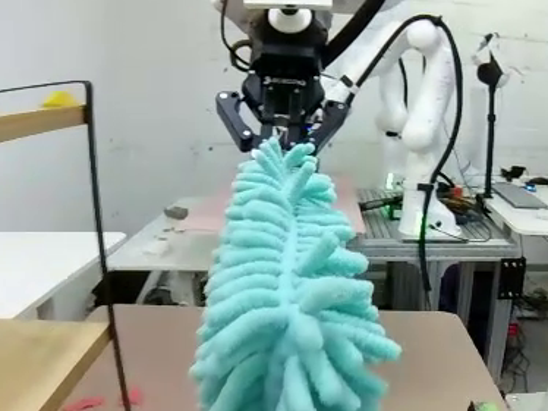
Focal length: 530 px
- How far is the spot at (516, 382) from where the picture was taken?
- approximately 2.0 m
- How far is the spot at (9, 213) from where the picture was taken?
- approximately 2.1 m
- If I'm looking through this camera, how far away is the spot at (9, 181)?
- approximately 2.1 m
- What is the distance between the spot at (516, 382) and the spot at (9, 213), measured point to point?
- approximately 2.3 m
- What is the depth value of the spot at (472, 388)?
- approximately 0.6 m
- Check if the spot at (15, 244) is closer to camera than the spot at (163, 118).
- yep
